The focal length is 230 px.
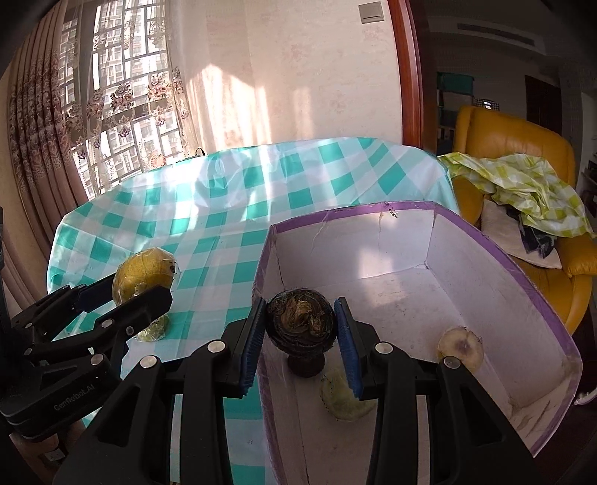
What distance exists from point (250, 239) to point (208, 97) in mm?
924

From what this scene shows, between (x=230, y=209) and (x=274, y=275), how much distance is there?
0.402 meters

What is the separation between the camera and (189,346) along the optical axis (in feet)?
0.903

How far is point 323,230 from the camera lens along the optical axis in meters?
0.304

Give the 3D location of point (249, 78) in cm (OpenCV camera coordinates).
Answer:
(-26.3, -88.4, 94.5)

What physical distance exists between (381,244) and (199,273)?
33.0 cm

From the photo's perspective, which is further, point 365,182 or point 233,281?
point 365,182

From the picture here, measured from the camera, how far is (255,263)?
0.418 metres

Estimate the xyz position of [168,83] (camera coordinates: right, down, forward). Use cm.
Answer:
(-78.4, -97.7, 93.8)

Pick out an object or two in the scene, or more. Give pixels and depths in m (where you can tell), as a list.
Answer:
- purple box (500, 257)
- yellow armchair (515, 142)
- small green wrapped fruit (153, 330)
- yellow-green checked cloth (522, 183)
- small dark fruit (305, 364): 0.224 m

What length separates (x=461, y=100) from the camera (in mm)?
2421

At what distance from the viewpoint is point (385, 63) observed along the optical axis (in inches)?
21.28

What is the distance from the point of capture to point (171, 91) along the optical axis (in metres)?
0.977

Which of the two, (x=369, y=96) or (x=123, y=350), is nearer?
(x=123, y=350)

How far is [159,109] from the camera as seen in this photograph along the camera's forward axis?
1005 millimetres

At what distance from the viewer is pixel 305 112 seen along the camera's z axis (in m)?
0.888

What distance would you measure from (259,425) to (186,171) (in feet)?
2.159

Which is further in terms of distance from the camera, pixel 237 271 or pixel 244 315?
pixel 237 271
